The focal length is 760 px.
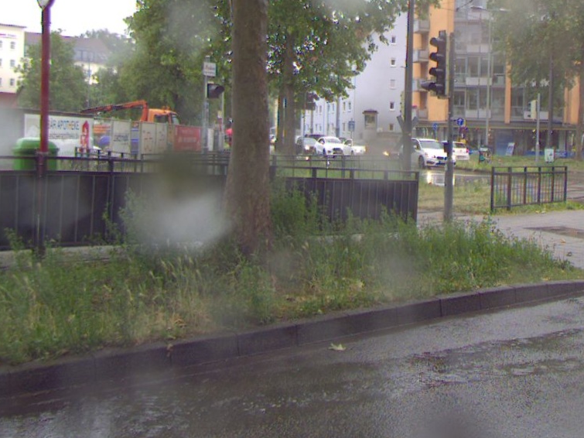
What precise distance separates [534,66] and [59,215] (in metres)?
51.7

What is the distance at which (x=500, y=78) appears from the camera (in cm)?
6484

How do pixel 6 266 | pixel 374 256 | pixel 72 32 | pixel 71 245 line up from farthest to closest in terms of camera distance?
pixel 72 32 > pixel 374 256 > pixel 71 245 > pixel 6 266

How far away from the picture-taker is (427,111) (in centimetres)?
7127

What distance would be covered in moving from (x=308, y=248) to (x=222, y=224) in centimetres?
105

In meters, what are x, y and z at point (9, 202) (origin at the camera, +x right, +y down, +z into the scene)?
(-2.63, -0.17, 7.37)

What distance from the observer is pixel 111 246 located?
6650mm

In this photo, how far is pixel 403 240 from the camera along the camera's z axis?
8.14 meters

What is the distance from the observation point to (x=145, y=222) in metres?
6.47

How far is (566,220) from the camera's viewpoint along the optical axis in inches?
540

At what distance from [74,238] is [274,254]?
215 cm

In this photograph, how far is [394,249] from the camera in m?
8.00

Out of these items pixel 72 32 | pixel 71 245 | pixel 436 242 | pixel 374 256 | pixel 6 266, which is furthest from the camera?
pixel 72 32

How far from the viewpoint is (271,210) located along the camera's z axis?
7525 mm

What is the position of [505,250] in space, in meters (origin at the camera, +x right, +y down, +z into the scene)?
(2.45, 0.34, 8.65)

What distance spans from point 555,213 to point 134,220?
10.7 metres

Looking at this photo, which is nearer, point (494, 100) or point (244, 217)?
point (244, 217)

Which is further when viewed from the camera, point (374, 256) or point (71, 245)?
point (374, 256)

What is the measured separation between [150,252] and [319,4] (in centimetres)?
2475

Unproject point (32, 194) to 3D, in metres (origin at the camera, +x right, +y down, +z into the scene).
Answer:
(-2.51, -0.24, 7.62)

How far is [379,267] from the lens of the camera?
7247mm

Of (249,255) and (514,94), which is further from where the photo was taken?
(514,94)

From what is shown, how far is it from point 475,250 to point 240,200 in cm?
304
